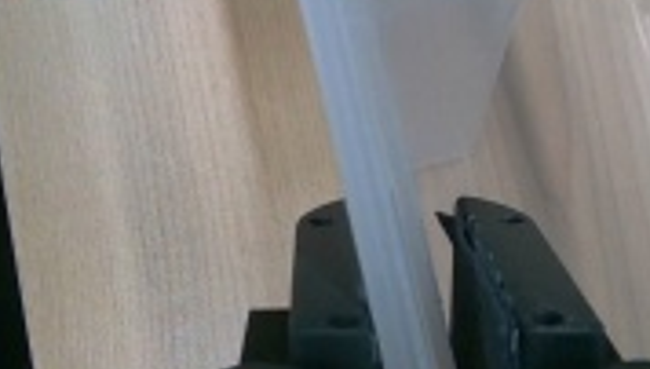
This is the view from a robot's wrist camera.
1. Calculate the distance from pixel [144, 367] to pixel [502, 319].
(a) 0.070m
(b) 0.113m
b
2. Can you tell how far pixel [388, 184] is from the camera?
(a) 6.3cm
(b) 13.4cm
a
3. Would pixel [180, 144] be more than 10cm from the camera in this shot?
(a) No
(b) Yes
b
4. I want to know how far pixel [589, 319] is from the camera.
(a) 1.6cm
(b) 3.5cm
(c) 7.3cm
c
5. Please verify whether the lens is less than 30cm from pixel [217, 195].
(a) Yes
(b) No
a
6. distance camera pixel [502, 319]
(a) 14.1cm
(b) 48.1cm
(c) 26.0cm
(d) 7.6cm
d
